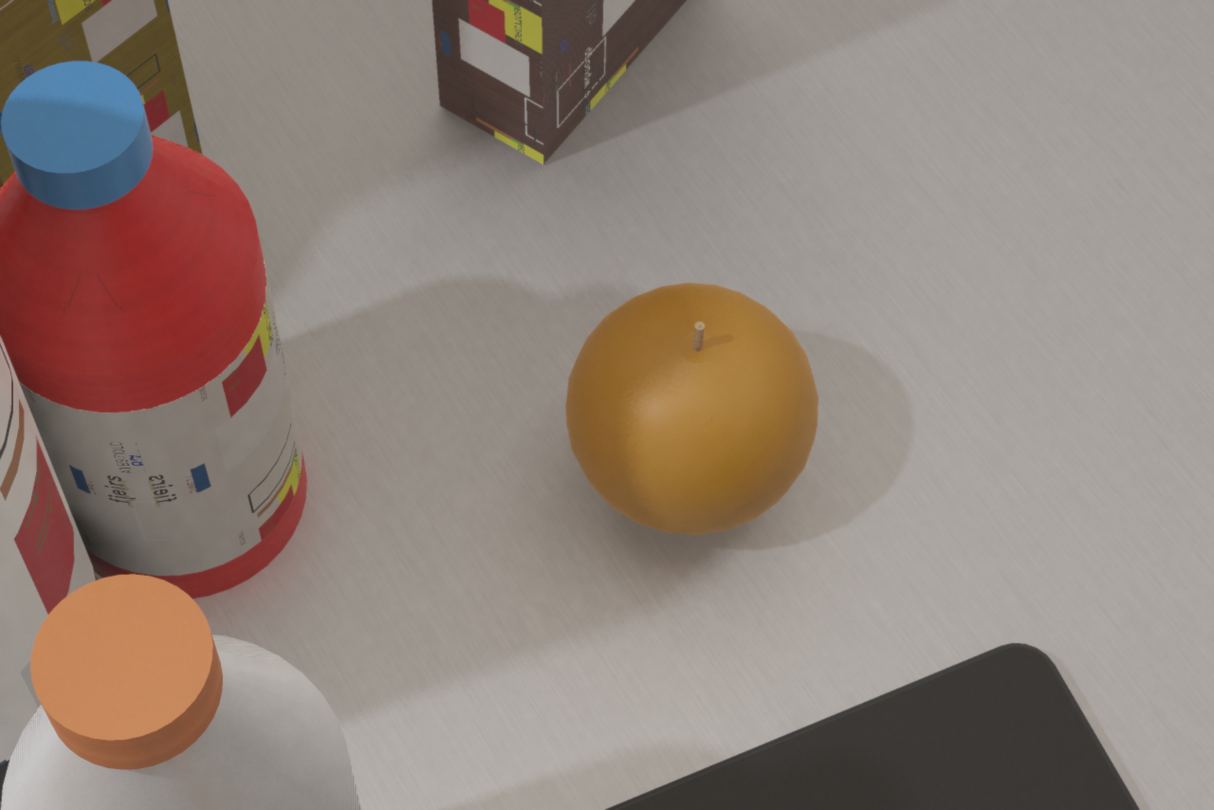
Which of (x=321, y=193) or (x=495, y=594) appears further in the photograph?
(x=321, y=193)

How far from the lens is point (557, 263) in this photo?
2.185 ft

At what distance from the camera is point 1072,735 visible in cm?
58.4

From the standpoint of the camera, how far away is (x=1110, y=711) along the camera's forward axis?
0.60m

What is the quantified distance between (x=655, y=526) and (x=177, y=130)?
18.7cm

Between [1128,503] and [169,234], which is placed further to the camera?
[1128,503]

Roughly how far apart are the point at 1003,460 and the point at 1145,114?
134mm

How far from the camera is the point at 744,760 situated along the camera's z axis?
57.9 centimetres

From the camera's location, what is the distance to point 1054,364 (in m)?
0.65

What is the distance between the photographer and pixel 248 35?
0.71 meters

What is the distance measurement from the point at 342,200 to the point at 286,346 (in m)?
0.05

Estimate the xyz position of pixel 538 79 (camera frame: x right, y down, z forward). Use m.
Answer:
(-0.020, -0.093, 0.649)

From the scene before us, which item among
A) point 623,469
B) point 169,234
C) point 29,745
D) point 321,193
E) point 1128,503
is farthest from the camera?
point 321,193

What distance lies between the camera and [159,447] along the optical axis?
53.9 cm

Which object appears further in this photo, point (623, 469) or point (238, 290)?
point (623, 469)

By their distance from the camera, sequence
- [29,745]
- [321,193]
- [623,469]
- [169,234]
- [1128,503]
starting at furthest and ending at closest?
[321,193], [1128,503], [623,469], [169,234], [29,745]

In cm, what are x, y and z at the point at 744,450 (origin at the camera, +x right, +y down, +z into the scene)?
(3.5, 1.1, 57.6)

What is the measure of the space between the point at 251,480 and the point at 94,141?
123 millimetres

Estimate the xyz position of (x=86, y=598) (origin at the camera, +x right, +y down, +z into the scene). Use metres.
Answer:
(-0.087, 0.033, 0.381)

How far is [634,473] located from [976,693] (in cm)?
10.6

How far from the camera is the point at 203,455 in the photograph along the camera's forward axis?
550mm

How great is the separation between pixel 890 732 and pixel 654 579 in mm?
77

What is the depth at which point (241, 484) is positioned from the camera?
57.2 centimetres
